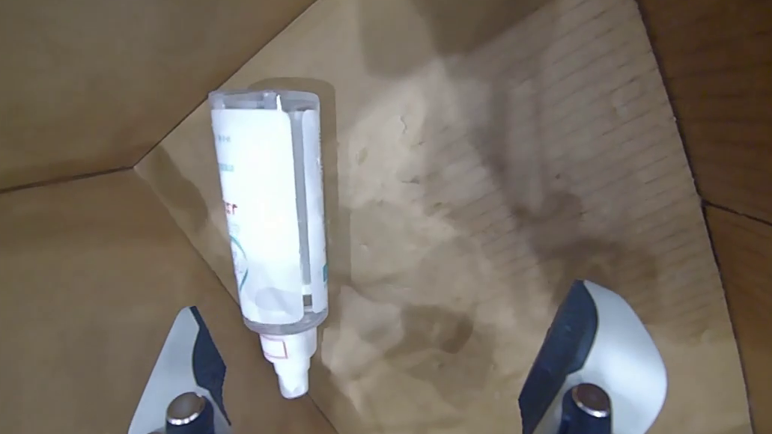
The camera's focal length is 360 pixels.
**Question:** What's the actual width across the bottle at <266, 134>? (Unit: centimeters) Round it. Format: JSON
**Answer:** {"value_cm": 4}

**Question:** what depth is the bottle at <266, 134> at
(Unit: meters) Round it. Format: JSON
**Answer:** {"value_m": 0.13}

